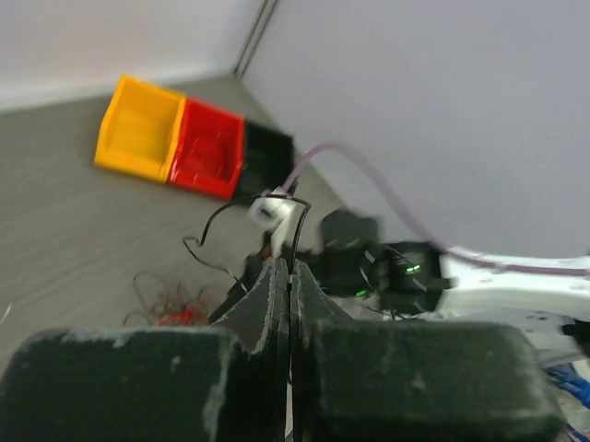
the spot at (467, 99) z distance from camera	686 mm
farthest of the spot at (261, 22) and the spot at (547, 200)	the spot at (261, 22)
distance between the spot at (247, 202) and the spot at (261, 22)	483 mm
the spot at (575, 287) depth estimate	383 mm
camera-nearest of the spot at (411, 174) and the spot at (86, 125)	the spot at (86, 125)
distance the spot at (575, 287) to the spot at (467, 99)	431 mm
